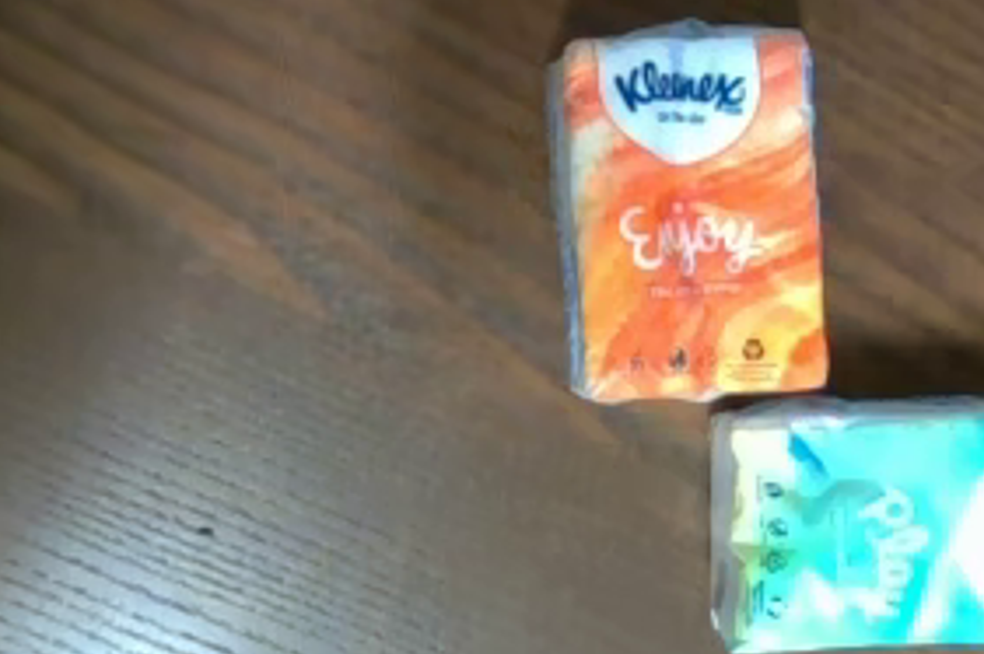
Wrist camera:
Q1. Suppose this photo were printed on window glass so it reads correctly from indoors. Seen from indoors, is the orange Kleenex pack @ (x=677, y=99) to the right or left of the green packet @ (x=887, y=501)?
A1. Left

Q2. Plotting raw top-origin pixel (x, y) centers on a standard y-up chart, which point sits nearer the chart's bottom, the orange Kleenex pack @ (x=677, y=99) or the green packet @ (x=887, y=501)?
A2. The orange Kleenex pack

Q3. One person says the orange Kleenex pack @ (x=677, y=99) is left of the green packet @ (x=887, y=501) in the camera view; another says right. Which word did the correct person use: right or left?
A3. Left

